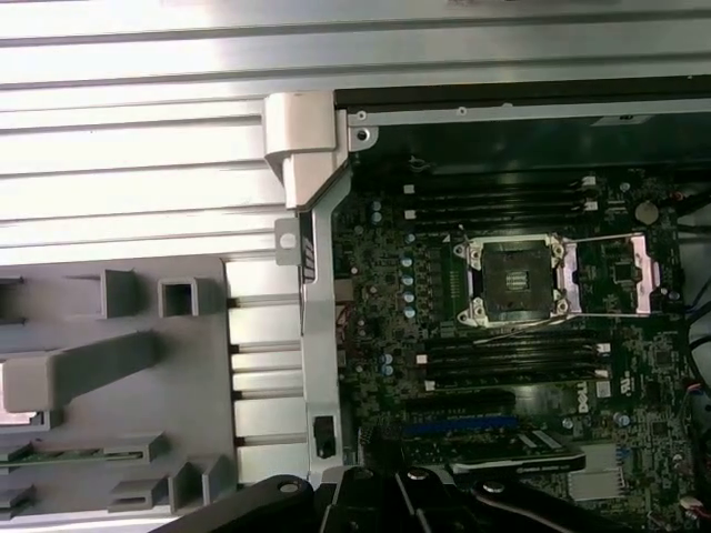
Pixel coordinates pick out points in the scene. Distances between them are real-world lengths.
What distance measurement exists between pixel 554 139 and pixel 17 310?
1.430ft

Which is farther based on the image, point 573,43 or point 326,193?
point 573,43

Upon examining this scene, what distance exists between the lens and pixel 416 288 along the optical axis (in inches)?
14.26

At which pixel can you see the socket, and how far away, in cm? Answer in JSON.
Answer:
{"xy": [517, 278], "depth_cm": 36.3}

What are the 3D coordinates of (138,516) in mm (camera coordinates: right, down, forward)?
(-183, 207, 369)

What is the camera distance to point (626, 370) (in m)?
0.366

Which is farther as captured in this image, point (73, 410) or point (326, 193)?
point (73, 410)

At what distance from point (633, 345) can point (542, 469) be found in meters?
0.149

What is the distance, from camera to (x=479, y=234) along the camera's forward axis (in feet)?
1.197

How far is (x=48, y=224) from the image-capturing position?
37.7cm

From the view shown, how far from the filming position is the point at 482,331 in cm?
36.3

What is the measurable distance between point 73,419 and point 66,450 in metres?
0.026

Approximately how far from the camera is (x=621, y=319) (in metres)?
0.367

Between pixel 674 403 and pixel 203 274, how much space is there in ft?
1.352

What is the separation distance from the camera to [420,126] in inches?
8.70

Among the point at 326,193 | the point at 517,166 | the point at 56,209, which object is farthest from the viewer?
the point at 56,209

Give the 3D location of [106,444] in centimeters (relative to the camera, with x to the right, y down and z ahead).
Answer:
(-20.9, 14.5, 36.7)

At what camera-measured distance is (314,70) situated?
1.259 ft
